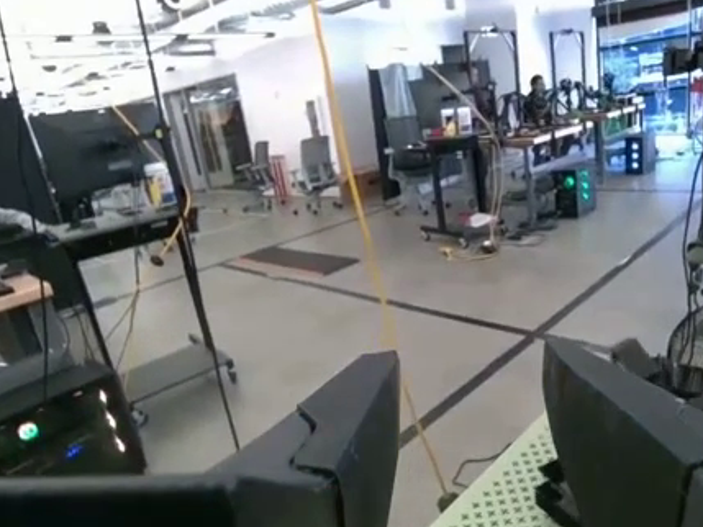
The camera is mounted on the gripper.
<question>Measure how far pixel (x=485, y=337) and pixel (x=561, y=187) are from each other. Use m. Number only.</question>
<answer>2.42</answer>
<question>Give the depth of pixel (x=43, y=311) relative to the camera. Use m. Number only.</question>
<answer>2.17</answer>
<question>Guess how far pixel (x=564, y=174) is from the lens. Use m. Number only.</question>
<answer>4.65</answer>
